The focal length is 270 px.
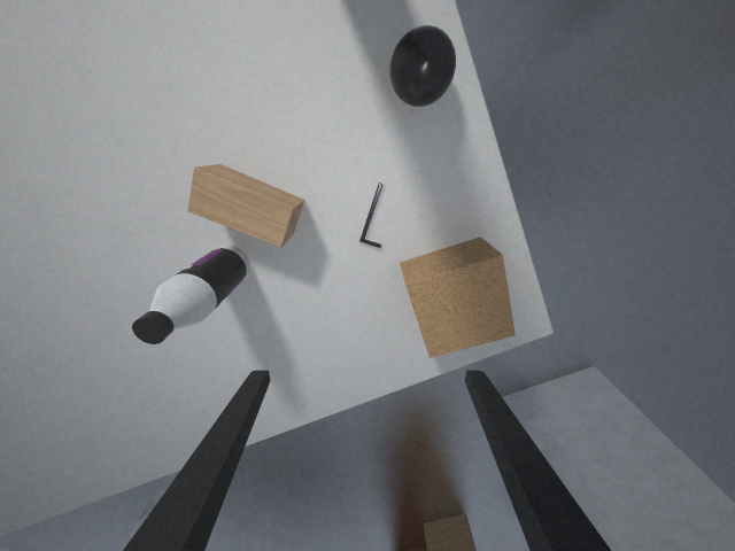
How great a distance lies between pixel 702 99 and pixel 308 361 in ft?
5.35

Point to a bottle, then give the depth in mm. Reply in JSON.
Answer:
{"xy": [192, 294], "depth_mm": 293}

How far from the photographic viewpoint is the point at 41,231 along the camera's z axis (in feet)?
1.29

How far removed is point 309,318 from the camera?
1.491 ft

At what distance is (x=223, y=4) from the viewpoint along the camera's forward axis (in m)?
0.29

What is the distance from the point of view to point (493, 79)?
98.2 centimetres

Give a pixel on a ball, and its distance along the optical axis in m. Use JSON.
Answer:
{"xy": [423, 66], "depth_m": 0.255}

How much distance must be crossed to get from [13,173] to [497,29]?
1.27 m

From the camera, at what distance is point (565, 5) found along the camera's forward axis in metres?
0.90

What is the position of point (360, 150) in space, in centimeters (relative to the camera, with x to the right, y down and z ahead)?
(-0.9, -15.7, 34.6)

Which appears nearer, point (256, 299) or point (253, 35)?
point (253, 35)

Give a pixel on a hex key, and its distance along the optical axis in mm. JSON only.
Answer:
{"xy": [369, 218], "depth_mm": 378}

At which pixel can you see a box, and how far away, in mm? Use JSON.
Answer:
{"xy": [459, 296], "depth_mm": 350}

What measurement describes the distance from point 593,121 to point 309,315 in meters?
1.29

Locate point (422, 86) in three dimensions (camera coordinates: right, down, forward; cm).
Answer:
(5.3, -18.4, 26.7)

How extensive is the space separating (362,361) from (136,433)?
0.52m

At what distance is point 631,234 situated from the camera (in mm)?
1219

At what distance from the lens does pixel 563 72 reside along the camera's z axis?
3.189ft

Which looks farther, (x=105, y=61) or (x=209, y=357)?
(x=209, y=357)

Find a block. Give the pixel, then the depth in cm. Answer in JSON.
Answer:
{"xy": [244, 203], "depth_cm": 31.6}

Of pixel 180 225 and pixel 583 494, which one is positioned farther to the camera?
pixel 583 494

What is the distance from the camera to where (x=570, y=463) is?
4.071ft
